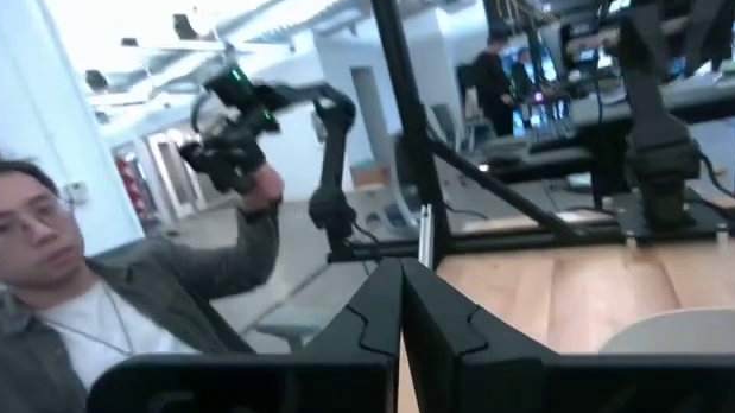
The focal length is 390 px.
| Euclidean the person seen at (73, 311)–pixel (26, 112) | 221.6cm |
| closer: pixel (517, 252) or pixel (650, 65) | Pixel (650, 65) |
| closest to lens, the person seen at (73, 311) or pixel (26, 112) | The person seen at (73, 311) |
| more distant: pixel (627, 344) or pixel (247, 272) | Pixel (247, 272) |
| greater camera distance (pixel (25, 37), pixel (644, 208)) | Pixel (25, 37) |
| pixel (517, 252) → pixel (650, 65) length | 40.0cm |
